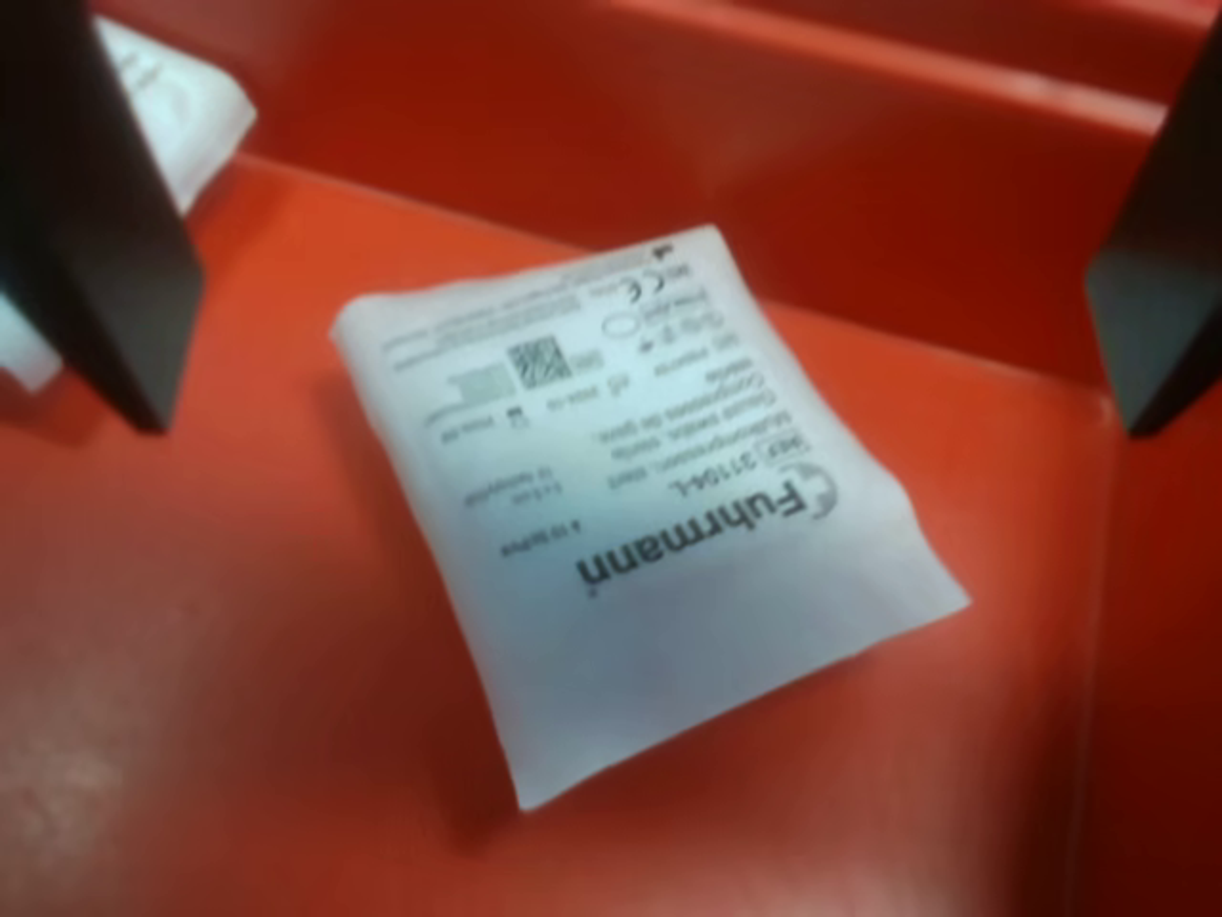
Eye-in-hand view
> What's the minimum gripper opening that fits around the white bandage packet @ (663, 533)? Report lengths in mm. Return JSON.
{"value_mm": 65}
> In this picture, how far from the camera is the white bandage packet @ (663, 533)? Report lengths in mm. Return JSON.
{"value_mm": 170}
